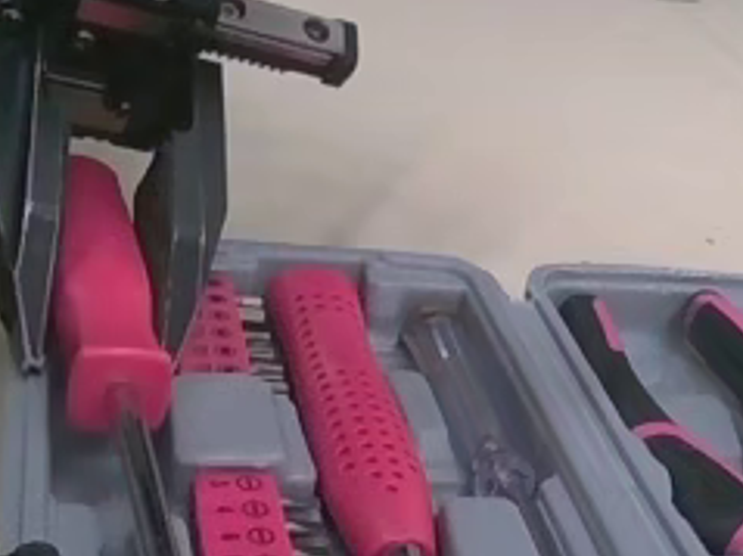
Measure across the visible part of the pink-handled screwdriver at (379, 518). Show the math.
Actual size: about 1.8 cm
Edges: (339, 532), (431, 501)
Size in pixels = sqrt((431 - 339)^2 + (532 - 501)^2) = 97 px
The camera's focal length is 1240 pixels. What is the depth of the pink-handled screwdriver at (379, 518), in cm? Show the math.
Depth = focal length * actual size / size in pixels = 1240 * 1.8 / 97 = 23.0 cm
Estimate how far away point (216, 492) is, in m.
0.230
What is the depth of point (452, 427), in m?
0.275
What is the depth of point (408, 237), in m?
0.371
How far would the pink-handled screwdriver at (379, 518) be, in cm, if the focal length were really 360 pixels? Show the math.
Depth = focal length * actual size / size in pixels = 360 * 1.8 / 97 = 6.7 cm
